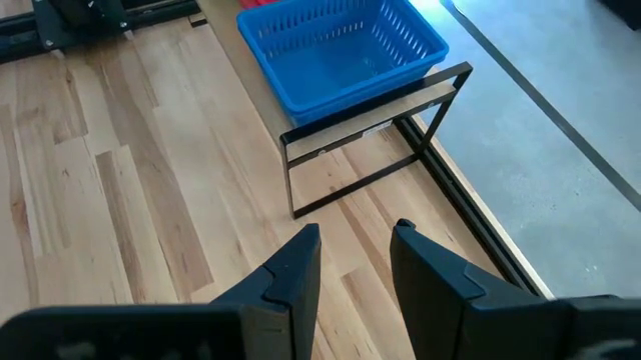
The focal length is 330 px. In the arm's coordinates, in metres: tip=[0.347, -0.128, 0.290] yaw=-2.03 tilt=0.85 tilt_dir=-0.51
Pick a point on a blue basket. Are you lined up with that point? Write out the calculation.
Blue basket: pixel (342, 50)
Spot straight below the gripper: (323, 320)
Offset right in the picture ~ 0.010 m
Offset up in the picture ~ 0.251 m
Picture right, in the arm's axes = (cos(yaw), sin(yaw)) = (cos(-2.03), sin(-2.03)) = (-0.443, -0.896)
Picture up, in the arm's axes = (-sin(yaw), cos(yaw)) = (0.896, -0.443)
Move = offset right * picture right + offset up * picture up = 0.010 * (-0.443, -0.896) + 0.251 * (0.896, -0.443) = (0.220, -0.120) m
Goal = tip + move = (0.347, -0.128) + (0.220, -0.120) = (0.567, -0.248) m
Distance to move = sqrt(0.220**2 + (-0.120)**2) = 0.251 m
Lined up (within 0.02 m)? 0.251 >= 0.02, so no
